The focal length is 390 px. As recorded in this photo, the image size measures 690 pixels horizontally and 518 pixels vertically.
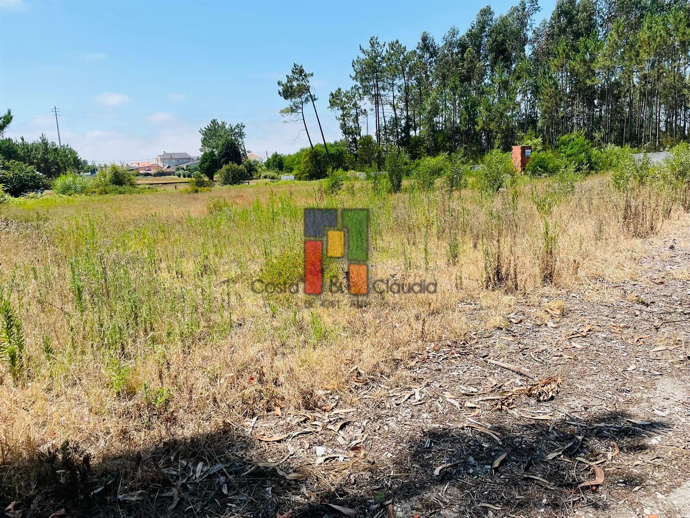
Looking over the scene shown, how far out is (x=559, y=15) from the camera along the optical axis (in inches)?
1678

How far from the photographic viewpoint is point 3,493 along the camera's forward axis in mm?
1794

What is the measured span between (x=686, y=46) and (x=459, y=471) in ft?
134

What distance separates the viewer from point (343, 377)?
2791 mm

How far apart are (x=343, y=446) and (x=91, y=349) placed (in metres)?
2.18

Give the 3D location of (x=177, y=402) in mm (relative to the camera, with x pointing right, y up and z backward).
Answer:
(-1053, -901, -2486)

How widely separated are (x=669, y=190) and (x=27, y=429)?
10235mm

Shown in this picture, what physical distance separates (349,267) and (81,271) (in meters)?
3.05

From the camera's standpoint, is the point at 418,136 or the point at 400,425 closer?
the point at 400,425

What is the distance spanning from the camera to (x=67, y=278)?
448cm

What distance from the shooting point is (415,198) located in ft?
29.9

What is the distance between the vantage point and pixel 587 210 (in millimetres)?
7375

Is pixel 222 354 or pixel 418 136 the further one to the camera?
pixel 418 136

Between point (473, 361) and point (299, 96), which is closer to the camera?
point (473, 361)

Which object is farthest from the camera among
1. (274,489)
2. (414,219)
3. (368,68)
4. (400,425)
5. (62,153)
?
(62,153)

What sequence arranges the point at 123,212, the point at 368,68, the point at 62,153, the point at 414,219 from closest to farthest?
the point at 414,219, the point at 123,212, the point at 368,68, the point at 62,153

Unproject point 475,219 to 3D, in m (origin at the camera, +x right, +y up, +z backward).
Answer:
(2.36, 0.70, -7.12)

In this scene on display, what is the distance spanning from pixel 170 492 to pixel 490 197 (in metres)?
8.96

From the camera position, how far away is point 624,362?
2871 mm

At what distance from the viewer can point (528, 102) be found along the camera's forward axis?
4203 centimetres

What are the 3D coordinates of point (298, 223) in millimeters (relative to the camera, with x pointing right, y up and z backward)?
(-883, 677, -7555)

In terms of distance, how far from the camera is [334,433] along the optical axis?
7.47ft

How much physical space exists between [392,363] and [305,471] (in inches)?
48.4
